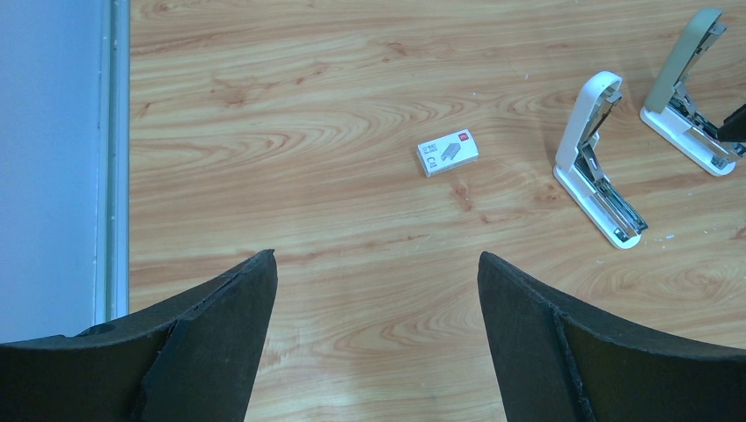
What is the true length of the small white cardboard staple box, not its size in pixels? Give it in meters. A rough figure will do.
Best guess, 0.06 m.
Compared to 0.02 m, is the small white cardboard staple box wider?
yes
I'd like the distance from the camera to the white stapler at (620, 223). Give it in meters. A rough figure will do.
It's about 0.35 m away.
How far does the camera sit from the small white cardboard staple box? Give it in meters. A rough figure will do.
The depth is 0.37 m.
